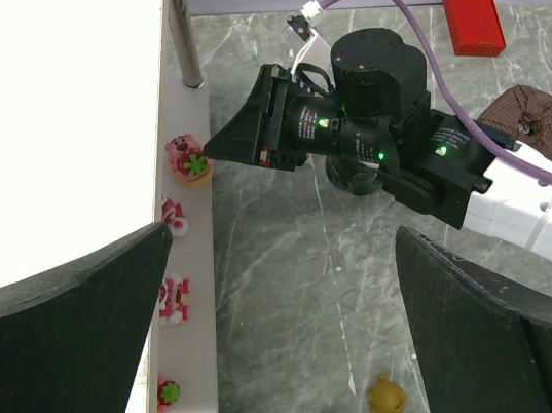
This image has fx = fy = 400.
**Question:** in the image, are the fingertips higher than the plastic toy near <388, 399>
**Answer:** yes

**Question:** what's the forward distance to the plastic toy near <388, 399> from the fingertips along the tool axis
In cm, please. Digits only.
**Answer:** 1.9

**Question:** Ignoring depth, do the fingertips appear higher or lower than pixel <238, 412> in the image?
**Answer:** higher

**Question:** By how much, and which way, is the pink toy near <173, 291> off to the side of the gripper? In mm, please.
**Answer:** 119 to the left

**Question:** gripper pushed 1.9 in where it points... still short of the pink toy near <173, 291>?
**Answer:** yes

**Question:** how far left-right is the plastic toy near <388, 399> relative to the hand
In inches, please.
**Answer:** 4.2 to the right

